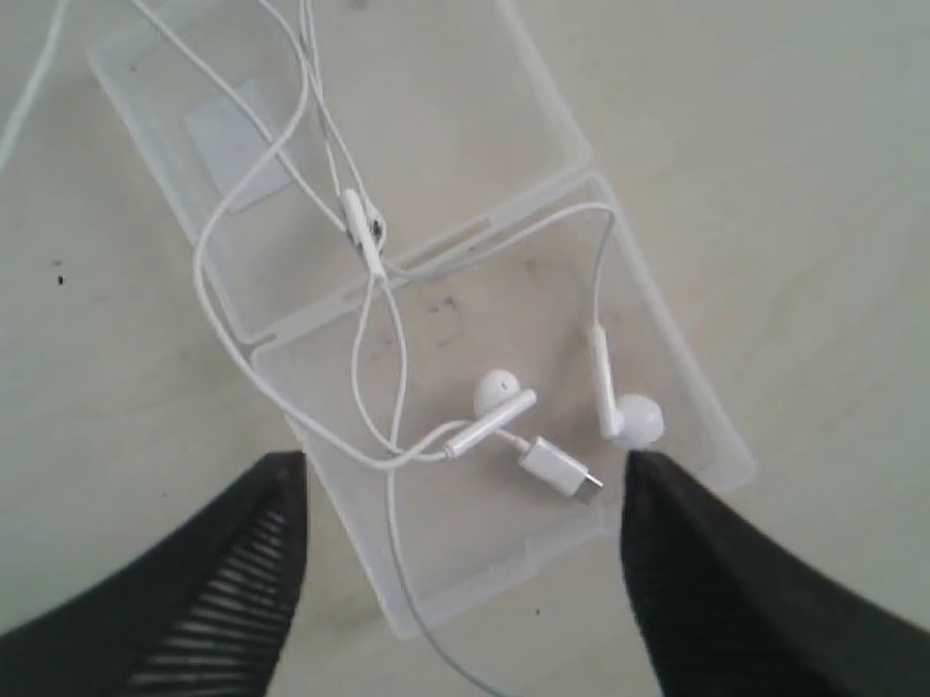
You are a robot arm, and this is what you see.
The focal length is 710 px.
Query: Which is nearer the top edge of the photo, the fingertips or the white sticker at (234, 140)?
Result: the white sticker at (234, 140)
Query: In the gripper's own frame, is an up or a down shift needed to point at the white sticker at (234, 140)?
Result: up
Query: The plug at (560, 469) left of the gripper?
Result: no
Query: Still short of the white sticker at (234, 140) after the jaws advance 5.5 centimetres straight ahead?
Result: yes
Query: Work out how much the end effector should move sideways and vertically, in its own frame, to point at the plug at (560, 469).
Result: right: 2.7 centimetres and down: 4.4 centimetres
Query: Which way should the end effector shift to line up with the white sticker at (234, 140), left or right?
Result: left
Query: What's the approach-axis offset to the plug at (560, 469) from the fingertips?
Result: around 8.0 centimetres
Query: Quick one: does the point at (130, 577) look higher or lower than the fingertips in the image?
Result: lower
